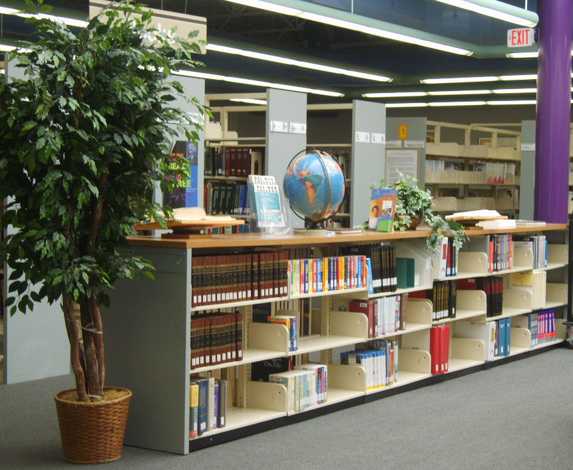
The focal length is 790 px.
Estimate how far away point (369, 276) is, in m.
5.570
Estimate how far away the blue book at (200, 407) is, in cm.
432.4
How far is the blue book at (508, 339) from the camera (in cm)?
708.6
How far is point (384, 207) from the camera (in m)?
5.898
